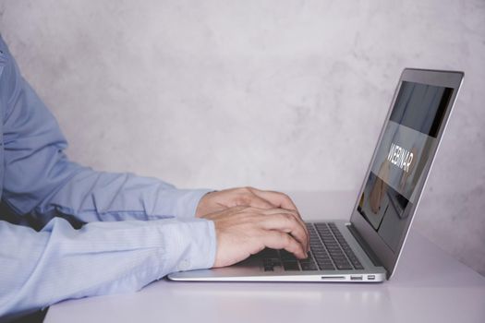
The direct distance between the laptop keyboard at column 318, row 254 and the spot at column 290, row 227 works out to 54 mm.
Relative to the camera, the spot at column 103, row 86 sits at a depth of 1373 mm.
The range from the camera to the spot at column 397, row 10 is 1391 mm.
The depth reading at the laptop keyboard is 963 mm.
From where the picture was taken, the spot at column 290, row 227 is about 933 mm away.
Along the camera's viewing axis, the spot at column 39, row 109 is 1179 mm out.
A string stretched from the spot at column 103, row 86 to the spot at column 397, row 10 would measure 482 mm.
